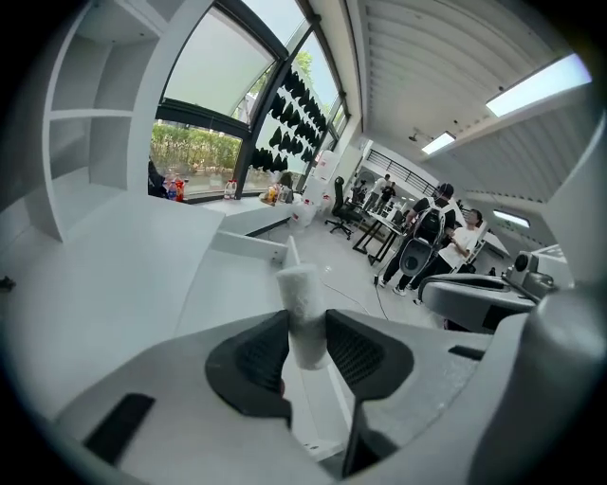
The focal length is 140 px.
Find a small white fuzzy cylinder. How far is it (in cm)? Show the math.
Position in the image: (300, 294)
Edge pixels: (289, 320), (324, 313)
Apparent size = sqrt((324 - 289)**2 + (320 - 313)**2) = 36 px
True size ~ 2.6 cm
Depth = focal length * true size / apparent size = 140 * 2.6 / 36 = 10.1 cm
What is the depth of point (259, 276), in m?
0.465
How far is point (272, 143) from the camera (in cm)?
150.8
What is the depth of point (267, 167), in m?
1.689
